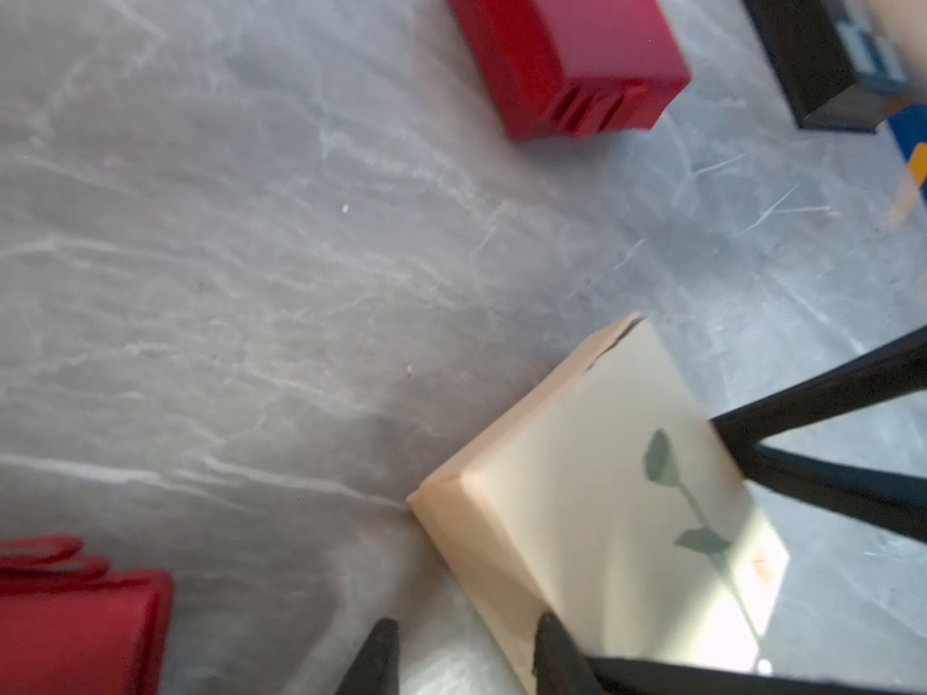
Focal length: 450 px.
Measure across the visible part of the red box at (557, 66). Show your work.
Actual size: about 8.9 cm
Edges: (478, 66), (686, 66)
Size in the image = 686 - 478 = 208 px
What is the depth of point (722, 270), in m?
0.24
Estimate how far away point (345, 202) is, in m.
0.14
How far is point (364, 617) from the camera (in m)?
0.12
